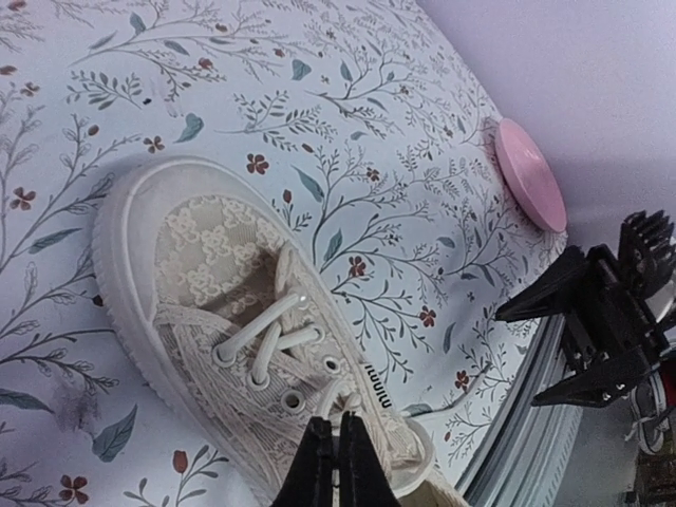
what depth is pixel column 573, row 301 at -> 25 cm.
Pixel column 195, row 150: more than 40 cm from the lens or not? -> No.
Where along the depth axis is pixel column 145, row 449, counting from the camera? -> 13 cm.
I wonder if pixel column 402, row 45 is further away from the camera than pixel column 352, row 169. -> Yes.
